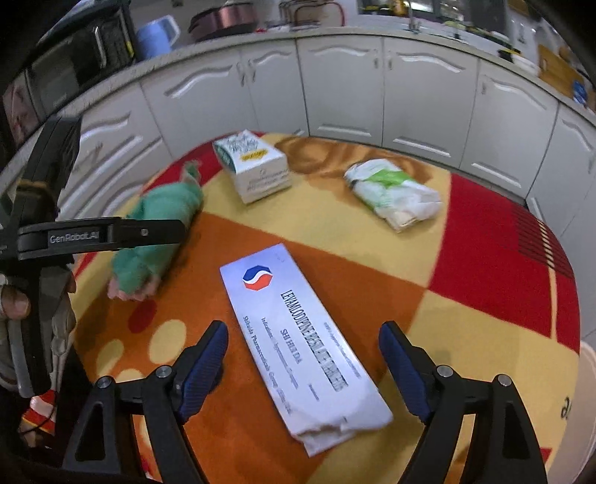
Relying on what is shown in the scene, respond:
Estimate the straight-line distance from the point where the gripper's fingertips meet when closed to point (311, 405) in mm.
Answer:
48

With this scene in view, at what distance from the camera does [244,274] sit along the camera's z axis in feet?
0.448

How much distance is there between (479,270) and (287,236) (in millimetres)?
153

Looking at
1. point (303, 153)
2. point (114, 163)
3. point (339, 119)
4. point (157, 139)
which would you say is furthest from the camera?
point (339, 119)

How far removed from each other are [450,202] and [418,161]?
74 millimetres

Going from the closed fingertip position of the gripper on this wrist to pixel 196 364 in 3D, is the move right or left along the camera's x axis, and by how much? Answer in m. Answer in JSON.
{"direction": "left", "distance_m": 0.041}

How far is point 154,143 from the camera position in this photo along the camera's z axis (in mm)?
508

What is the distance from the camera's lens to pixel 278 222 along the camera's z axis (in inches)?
7.41

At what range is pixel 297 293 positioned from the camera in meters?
0.127

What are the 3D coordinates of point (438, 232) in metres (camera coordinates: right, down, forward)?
(0.112, -0.026, 0.159)

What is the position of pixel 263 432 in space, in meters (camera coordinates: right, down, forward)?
(-0.020, 0.092, 0.100)

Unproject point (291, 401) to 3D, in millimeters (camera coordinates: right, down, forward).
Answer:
(-4, 64, 93)

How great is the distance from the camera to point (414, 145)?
100.8 cm

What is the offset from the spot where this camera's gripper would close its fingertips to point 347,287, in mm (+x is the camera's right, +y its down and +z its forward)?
(29, -22, 15)

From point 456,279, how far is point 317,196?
135 mm

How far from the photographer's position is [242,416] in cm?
10.6

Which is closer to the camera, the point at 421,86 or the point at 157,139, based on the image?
the point at 157,139

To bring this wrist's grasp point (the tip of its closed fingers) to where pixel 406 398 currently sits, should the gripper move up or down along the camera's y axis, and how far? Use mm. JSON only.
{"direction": "down", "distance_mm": 17}

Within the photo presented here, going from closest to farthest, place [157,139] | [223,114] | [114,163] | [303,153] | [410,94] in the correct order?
[303,153] → [114,163] → [157,139] → [223,114] → [410,94]

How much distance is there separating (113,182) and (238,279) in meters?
0.607

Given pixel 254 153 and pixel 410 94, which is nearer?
pixel 254 153

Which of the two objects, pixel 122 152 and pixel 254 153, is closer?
pixel 254 153

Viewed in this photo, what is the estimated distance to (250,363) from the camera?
12.5 centimetres

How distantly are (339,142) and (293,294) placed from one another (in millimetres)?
228

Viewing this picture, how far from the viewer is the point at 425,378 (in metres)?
0.067

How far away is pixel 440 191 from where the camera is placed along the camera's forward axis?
188 mm

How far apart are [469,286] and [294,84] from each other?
4.177 ft
